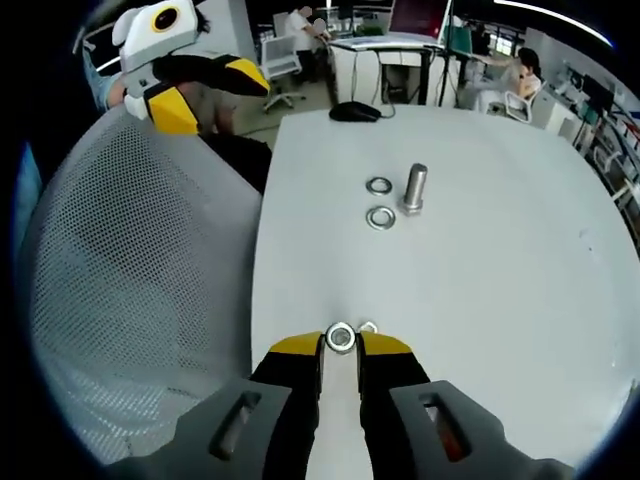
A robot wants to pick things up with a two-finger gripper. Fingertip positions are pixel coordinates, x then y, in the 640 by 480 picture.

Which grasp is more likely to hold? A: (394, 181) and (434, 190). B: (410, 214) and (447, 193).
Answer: A

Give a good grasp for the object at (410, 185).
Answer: [[393, 188], [435, 189]]

